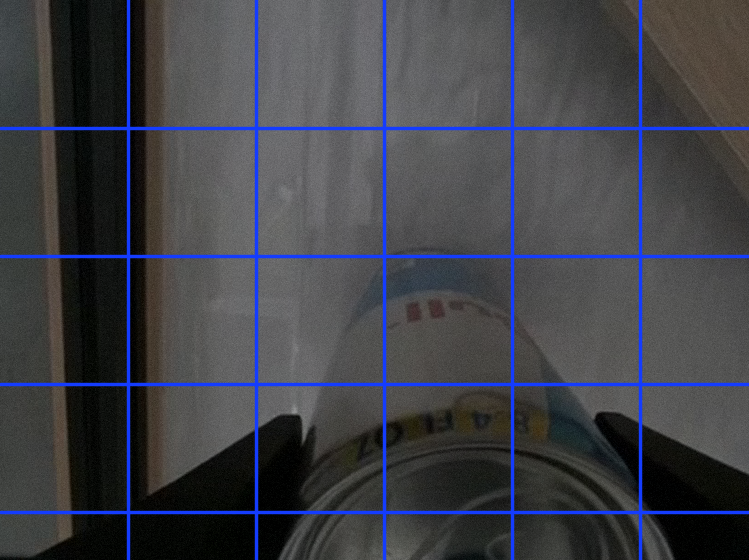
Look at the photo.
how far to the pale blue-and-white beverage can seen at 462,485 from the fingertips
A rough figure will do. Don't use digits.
Four centimetres
